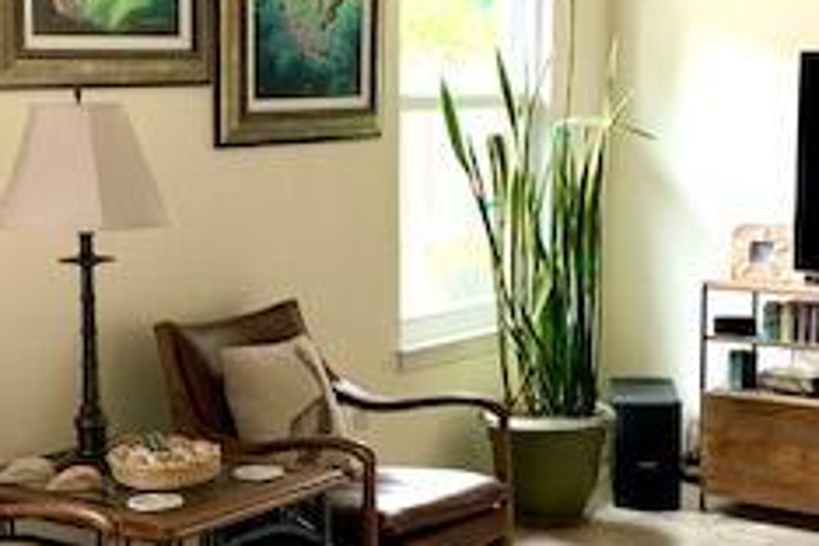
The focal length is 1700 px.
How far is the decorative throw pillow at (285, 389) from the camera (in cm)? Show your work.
Opposite edges: (224, 396), (330, 379)
True size ≈ 27.4 cm
Size in the image = √((330 - 224)² + (396 - 379)²) = 107 px
Depth = focal length × true size / size in the image = 1700 × 27.4 / 107 = 435.3 cm
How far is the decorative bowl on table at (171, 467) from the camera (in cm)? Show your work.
Opposite edges: (106, 463), (223, 463)
True size ≈ 26.2 cm
Size in the image = 223 - 106 = 117 px
Depth = focal length × true size / size in the image = 1700 × 26.2 / 117 = 380.7 cm
